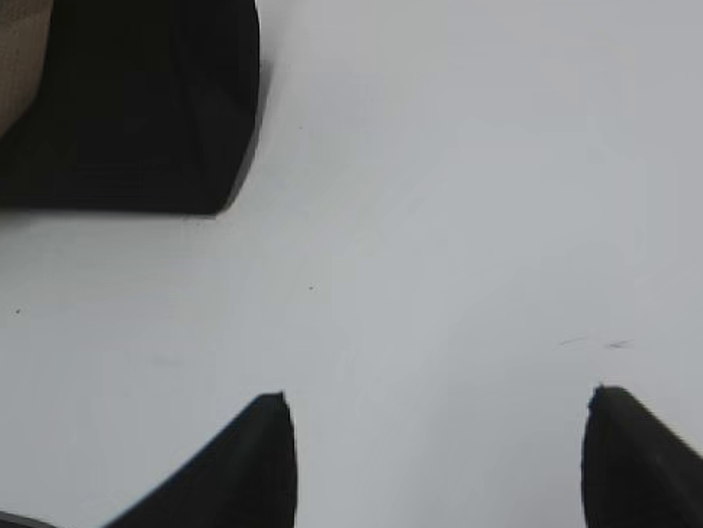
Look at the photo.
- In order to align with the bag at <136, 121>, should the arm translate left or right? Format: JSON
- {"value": "left"}
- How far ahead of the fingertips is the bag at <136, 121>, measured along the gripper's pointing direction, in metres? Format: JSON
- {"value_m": 0.275}
